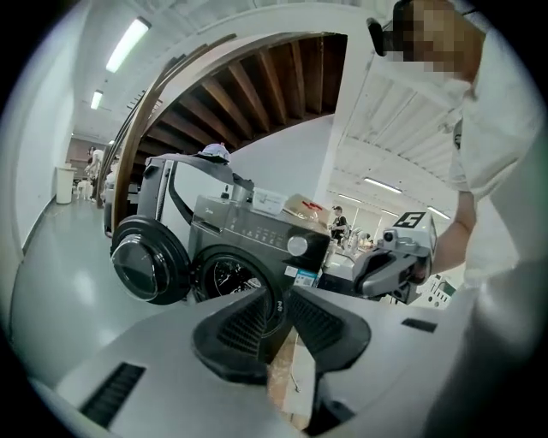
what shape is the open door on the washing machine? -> round
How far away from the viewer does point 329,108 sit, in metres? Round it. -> That's 1.5 metres.
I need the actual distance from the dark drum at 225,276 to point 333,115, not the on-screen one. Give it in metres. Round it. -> About 2.6 metres apart.
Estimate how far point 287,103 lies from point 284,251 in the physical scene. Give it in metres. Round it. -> approx 2.0 metres
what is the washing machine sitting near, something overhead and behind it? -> it's in front of a wooden staircase.
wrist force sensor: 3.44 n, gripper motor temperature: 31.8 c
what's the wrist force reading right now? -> 3.44 n
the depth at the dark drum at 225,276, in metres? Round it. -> Approximately 0.8 metres.
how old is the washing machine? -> can't tell from the photo
